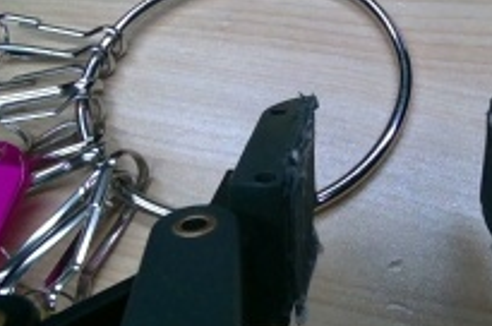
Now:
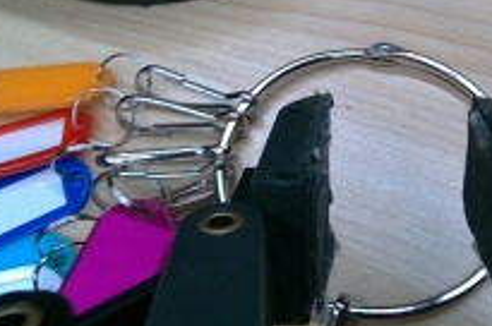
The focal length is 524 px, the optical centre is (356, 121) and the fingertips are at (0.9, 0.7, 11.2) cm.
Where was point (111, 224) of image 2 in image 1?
out of view
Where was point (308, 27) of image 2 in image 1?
out of view
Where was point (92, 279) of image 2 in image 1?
out of view
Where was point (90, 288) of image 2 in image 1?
out of view
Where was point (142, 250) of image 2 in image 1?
out of view
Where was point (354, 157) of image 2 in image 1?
[227, 74]
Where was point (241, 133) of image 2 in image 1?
[108, 71]
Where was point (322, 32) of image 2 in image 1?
out of view
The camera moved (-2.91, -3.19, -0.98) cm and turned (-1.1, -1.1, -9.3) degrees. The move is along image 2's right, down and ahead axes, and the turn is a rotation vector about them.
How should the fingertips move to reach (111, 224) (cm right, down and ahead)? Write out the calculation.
Match in image 1: out of view, so can't triangulate
Depth: about 13.0 cm
Right of the camera = (x - centre x) * depth / focal length = (111 - 356) * 13.0 / 524 = -6.1 cm
Down from the camera = (y - centre y) * depth / focal length = (224 - 121) * 13.0 / 524 = 2.6 cm
Offset = (right, down, depth) - fingertips = (-6.1, 2.6, 13.0) - (0.9, 0.7, 11.2) = (-7.0, 1.9, 1.8) cm
Between the fingers? no
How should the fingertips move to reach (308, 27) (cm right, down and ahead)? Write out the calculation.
Match in image 1: out of view, so can't triangulate
Depth: about 18.1 cm
Right of the camera = (x - centre x) * depth / focal length = (308 - 356) * 18.1 / 524 = -1.7 cm
Down from the camera = (y - centre y) * depth / focal length = (27 - 121) * 18.1 / 524 = -3.2 cm
Offset = (right, down, depth) - fingertips = (-1.7, -3.2, 18.1) - (0.9, 0.7, 11.2) = (-2.6, -3.9, 6.9) cm
Between the fingers? no
